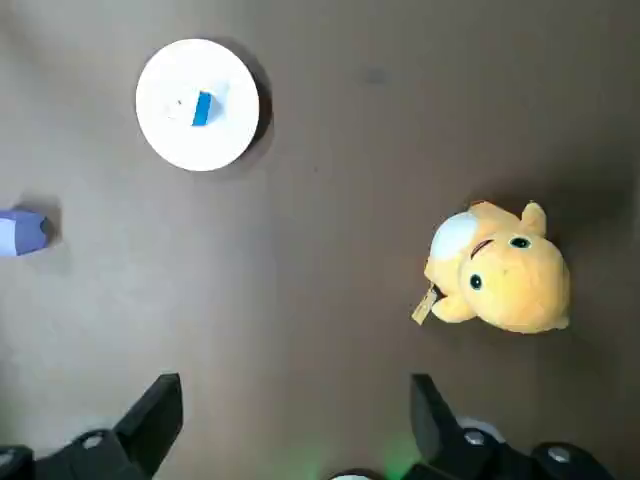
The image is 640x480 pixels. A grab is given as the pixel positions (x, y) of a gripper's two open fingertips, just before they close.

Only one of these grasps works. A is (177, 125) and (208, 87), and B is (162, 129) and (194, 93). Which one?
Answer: A

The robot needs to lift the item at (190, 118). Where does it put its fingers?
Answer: [[184, 133], [198, 79]]

